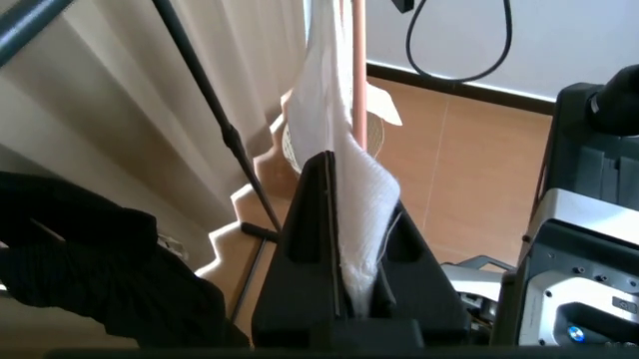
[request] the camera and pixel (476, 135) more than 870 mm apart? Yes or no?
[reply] Yes
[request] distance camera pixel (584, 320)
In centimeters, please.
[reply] 39.7 cm
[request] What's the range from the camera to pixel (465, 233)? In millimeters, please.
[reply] 1297 mm
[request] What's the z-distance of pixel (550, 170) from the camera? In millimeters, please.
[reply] 478 mm
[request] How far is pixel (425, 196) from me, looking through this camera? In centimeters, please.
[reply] 139.4 cm
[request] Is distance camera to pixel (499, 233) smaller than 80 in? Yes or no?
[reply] Yes
